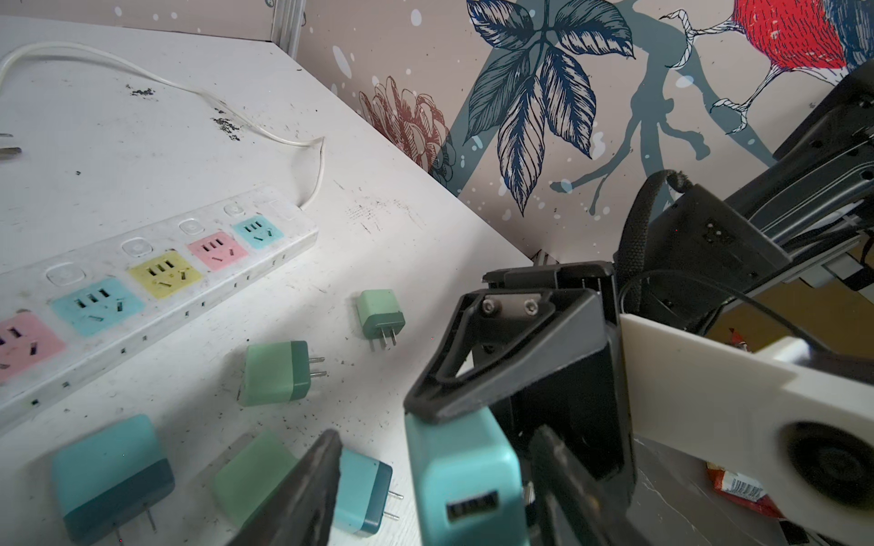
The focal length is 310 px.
Question: If the rule is 'grab the teal cube plug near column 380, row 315 unless it is closer to the camera than the long white power strip', should the teal cube plug be grabbed?
Answer: yes

Question: Dragging the long white power strip to the right in the image: away from the centre or toward the centre?
Answer: toward the centre

Question: In a nearest-first ordering of the teal cube plug and the blue block near column 462, row 456 by distance from the camera, would placing the blue block near column 462, row 456 second be wrong or correct?
Answer: wrong

Question: Does the long white power strip fail to be nearer the camera than the blue block near column 462, row 456?
Answer: yes

Question: Imagine looking back at the camera from the far side of the scene. Would the teal cube plug be on your right or left compared to the long white power strip?
Answer: left

Question: In a Cartesian frame with y pointing up over the image, would subtracting the y of the blue block near column 462, row 456 from the y of the long white power strip give a negative or positive number?
Answer: positive

